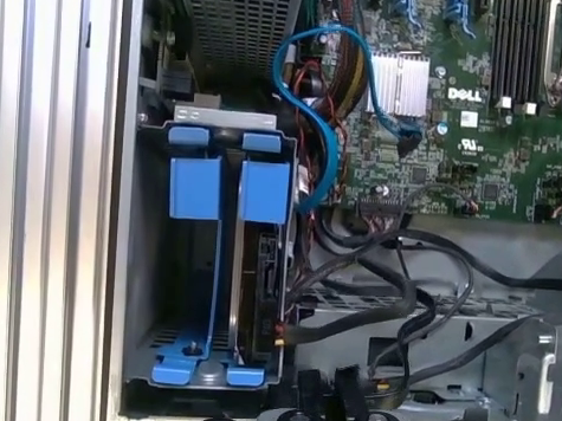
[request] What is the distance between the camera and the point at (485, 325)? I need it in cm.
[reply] roughly 27.3 cm
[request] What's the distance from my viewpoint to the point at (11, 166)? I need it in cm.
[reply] roughly 33.8 cm
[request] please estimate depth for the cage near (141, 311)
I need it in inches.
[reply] roughly 9.4 in
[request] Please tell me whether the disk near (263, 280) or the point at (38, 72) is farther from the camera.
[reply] the point at (38, 72)
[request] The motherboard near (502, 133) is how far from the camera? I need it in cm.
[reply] roughly 36.1 cm
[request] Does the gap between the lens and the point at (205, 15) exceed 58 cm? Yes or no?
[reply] no
